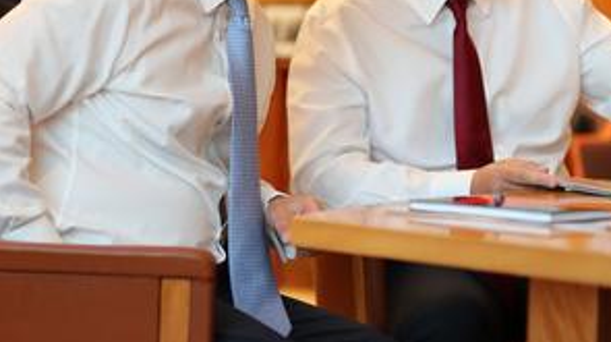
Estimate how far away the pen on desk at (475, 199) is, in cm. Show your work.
Edges: (452, 198), (505, 200)
Physical span ~ 7.4 cm
Apparent span = sqrt((505 - 452)**2 + (200 - 198)**2) = 53 px
Focal length ~ 1620 px
Depth = focal length * physical span / apparent span = 1620 * 7.4 / 53 = 226.2 cm
